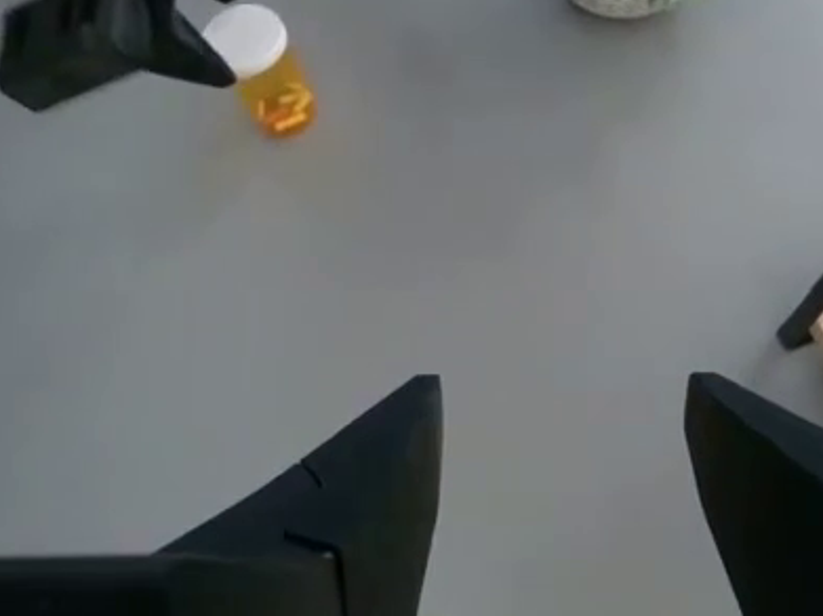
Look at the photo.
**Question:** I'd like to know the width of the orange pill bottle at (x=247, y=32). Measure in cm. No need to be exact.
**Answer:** About 4 centimetres.

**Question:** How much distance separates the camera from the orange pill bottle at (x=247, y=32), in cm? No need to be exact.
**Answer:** About 36 centimetres.

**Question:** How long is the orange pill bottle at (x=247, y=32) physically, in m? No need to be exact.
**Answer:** 0.07 metres, roughly.

